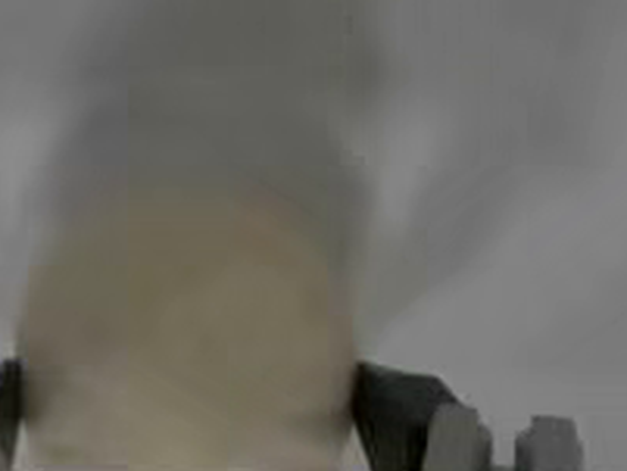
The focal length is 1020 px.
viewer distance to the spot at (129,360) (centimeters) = 22.5
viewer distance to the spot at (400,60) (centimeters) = 23.7
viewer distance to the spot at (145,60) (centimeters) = 22.7
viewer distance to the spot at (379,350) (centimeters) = 24.9
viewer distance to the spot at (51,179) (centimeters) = 22.8
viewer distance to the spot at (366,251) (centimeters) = 24.3
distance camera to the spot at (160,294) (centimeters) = 22.6
